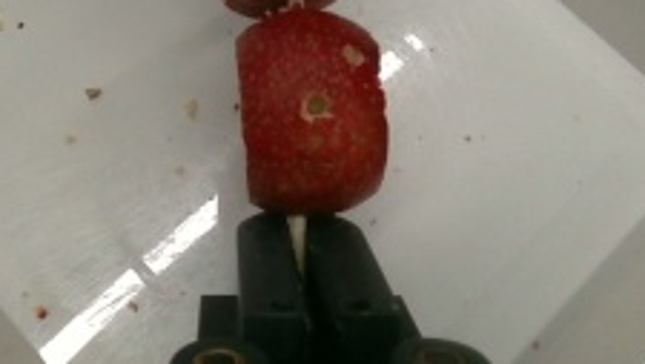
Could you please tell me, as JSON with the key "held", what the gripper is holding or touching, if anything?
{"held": "a thin, pale stick with a red piece of food on it"}
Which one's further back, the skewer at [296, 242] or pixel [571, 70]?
pixel [571, 70]
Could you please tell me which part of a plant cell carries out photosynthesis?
The chloroplast
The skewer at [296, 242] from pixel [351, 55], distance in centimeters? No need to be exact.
3 cm
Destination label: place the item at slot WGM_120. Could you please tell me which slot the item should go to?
Slot WGM_120
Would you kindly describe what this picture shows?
A black gripper holds a thin, pale stick with red, speckled, fruit-like pieces on it above a shiny white surface scattered with small crumbs.
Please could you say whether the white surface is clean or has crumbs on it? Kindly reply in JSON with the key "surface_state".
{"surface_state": "has crumbs on it"}
